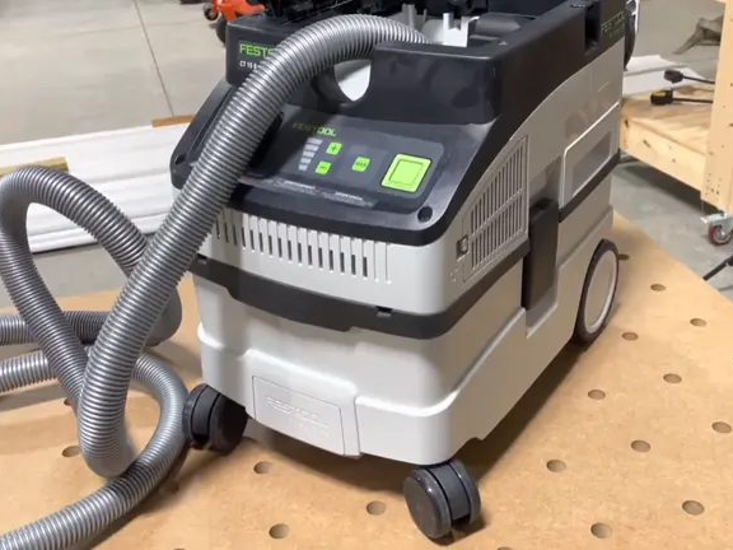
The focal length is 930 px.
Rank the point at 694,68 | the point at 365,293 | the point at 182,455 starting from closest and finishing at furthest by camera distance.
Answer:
1. the point at 365,293
2. the point at 182,455
3. the point at 694,68

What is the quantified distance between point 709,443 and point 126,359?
0.51 metres

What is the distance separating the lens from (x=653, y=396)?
2.94 ft

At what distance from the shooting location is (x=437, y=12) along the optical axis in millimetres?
877

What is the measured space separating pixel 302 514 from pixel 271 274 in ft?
0.69

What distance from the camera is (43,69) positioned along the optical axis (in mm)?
2950

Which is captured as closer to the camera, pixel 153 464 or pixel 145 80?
pixel 153 464

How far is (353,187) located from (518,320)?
21 centimetres

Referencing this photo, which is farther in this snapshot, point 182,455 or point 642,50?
point 642,50

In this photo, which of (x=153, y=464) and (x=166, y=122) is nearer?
(x=153, y=464)

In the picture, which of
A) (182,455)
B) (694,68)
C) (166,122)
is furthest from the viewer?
(694,68)

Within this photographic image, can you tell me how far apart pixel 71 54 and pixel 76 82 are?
336mm

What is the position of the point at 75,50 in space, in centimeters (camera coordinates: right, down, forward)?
(-98, -75, 314)

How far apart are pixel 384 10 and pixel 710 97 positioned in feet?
4.66

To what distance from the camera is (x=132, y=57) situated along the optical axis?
9.96 ft

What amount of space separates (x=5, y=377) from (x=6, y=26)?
2899mm

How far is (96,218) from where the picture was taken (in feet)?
2.77

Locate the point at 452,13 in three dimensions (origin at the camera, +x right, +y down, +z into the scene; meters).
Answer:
(0.08, -0.24, 0.86)

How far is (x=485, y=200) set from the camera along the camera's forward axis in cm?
69

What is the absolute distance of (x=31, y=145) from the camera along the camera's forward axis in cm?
212

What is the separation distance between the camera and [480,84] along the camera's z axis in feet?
2.19

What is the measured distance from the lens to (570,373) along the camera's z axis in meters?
0.94

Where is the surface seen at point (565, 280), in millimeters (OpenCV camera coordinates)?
(188, 5, 875)
